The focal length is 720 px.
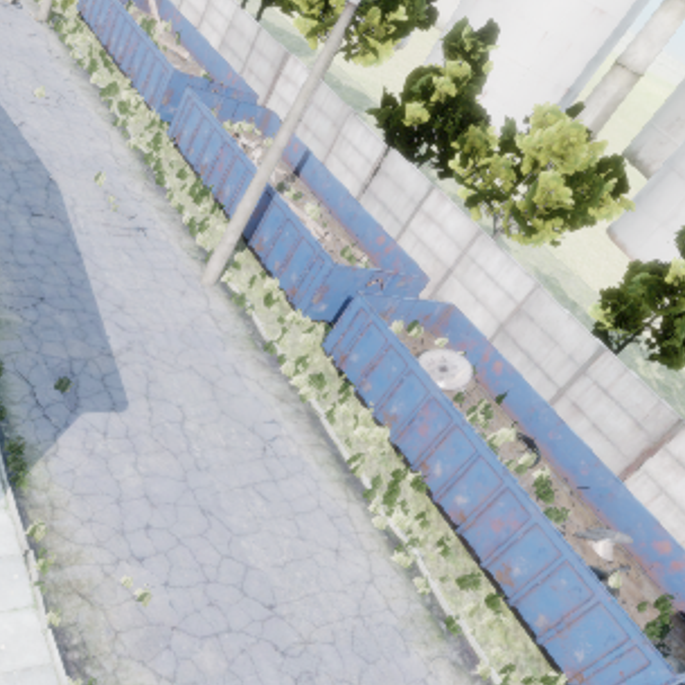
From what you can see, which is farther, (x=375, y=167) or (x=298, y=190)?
(x=375, y=167)

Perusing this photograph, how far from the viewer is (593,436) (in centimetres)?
2384

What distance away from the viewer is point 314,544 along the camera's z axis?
15.7 meters

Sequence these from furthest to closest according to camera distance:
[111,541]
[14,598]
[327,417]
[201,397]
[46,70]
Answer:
[46,70]
[327,417]
[201,397]
[111,541]
[14,598]

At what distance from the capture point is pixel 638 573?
1956cm

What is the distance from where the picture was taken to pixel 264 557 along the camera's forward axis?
14.6 m

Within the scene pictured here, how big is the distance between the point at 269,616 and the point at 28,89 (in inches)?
876

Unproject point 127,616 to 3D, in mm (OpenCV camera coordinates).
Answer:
(-3701, 4709, 11704)

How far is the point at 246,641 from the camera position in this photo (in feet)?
41.8

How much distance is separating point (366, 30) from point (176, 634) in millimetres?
34843

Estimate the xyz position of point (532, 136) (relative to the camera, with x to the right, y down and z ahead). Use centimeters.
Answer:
(667, -754, 2893)

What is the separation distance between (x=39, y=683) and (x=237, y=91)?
87.6 feet

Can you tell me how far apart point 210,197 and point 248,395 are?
432 inches

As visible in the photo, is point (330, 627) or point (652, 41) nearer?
point (330, 627)

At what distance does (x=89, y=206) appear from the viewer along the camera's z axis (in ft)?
71.5

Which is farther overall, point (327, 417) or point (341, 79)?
point (341, 79)

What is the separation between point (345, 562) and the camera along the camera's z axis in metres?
15.8

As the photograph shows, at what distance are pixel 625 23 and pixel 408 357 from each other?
55.5 metres

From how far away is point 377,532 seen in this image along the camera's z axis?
675 inches

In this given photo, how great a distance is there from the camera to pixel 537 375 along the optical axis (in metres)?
25.2

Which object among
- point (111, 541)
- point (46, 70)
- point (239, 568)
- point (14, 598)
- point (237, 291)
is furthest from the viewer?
point (46, 70)

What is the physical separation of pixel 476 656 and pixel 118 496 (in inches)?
327

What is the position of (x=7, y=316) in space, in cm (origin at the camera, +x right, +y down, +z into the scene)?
(-788, -62, 1584)
